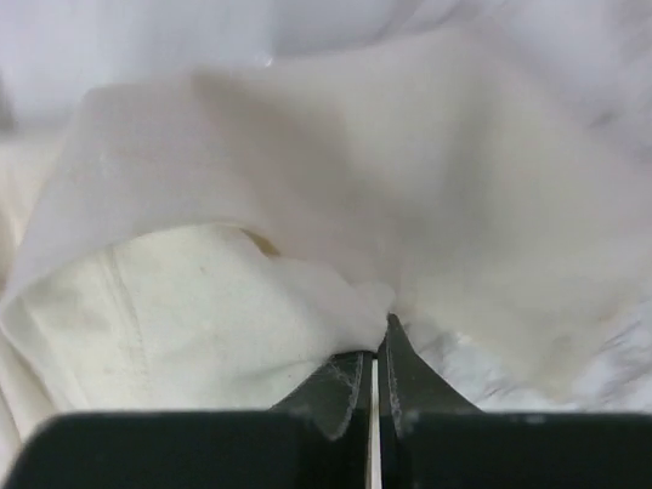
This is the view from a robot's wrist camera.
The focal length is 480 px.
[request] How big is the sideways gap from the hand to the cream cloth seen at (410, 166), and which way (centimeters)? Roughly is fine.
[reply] right: 1
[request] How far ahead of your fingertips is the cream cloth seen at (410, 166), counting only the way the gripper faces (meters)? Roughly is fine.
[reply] 0.04
